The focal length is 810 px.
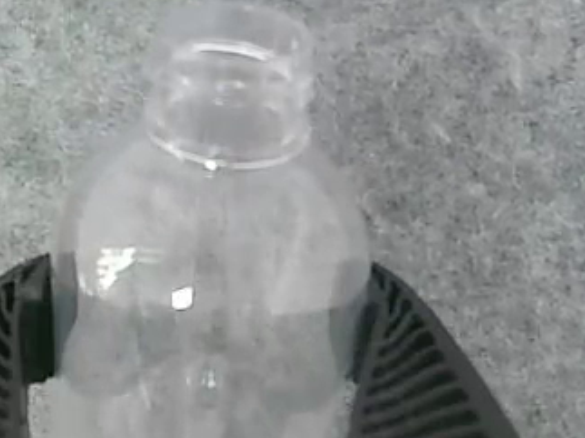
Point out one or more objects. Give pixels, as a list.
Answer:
- uncapped bottle [218,207]

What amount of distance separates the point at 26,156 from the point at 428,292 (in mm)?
115

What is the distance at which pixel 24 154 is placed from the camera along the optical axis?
8.69 inches

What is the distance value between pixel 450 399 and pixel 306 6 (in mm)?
155

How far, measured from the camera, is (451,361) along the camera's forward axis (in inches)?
4.33

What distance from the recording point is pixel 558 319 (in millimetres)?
223

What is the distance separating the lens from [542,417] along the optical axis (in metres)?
0.22

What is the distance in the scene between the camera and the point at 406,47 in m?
0.23

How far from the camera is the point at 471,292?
22.3cm

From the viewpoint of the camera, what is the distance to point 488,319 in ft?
0.73

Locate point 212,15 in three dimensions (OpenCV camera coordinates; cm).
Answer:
(-2.3, -5.9, 23.1)

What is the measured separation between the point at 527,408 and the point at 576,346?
21 millimetres

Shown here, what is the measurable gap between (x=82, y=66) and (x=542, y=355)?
0.15 metres

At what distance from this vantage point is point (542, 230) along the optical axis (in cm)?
22.7

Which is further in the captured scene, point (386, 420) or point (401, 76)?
point (401, 76)

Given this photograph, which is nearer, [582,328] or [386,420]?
[386,420]

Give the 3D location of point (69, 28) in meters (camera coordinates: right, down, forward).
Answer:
(-0.064, -0.055, 0.228)
